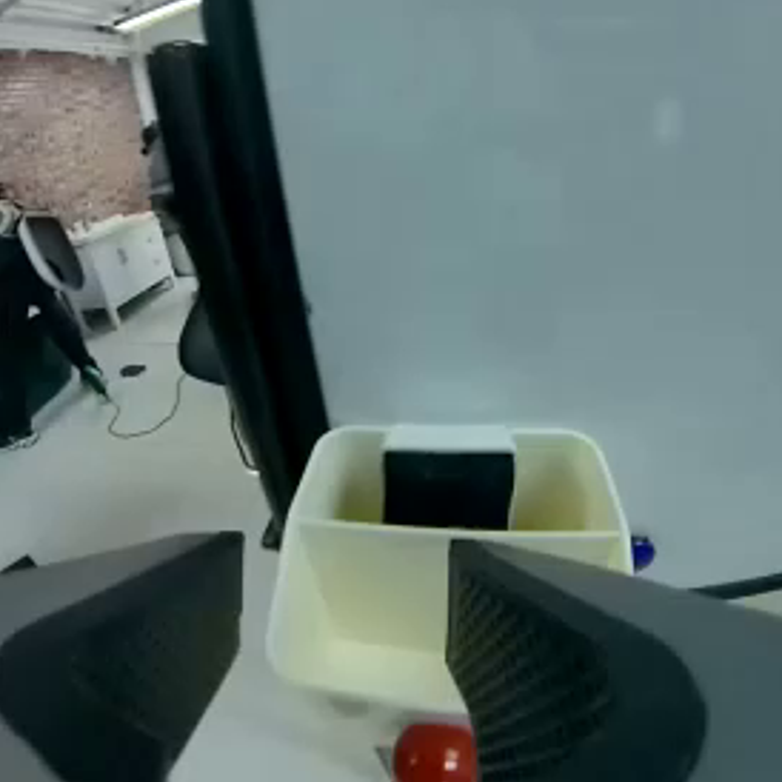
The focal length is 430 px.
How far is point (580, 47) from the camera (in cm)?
11.4
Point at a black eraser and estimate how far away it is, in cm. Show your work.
Location: (449, 478)
Edge pixels: (383, 478), (515, 478)
Apparent span = 515 - 383 = 132 px
Physical span ≈ 5.7 cm
Depth = focal length · physical span / apparent span = 430 · 5.7 / 132 = 18.6 cm
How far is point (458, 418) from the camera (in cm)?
19.2
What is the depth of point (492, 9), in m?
0.12
